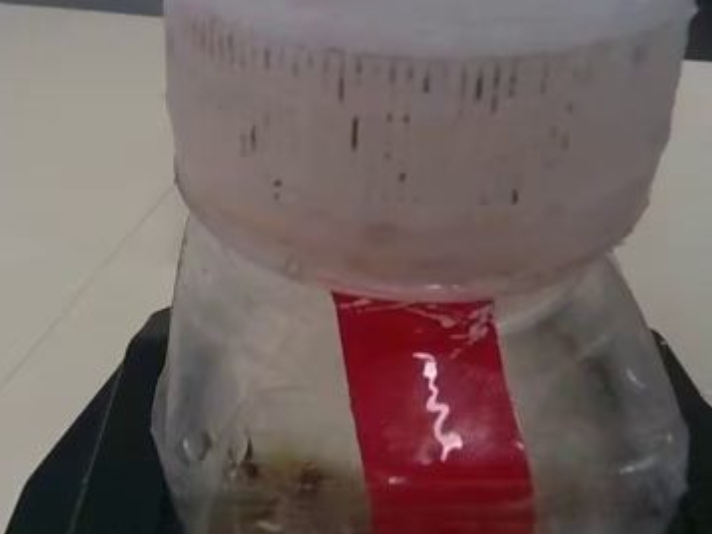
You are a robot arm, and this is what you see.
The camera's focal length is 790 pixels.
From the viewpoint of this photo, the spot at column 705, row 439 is 0.070 metres away.
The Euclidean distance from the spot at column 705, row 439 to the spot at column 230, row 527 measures 0.041 metres.
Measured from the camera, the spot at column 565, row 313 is 0.066 metres away.
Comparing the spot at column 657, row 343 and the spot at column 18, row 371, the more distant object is the spot at column 18, row 371.
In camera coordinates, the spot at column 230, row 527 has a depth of 0.061 metres.
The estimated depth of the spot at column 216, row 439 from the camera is 0.063 metres.
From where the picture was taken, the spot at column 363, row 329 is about 0.062 metres away.
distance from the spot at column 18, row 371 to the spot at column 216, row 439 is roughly 0.282 metres
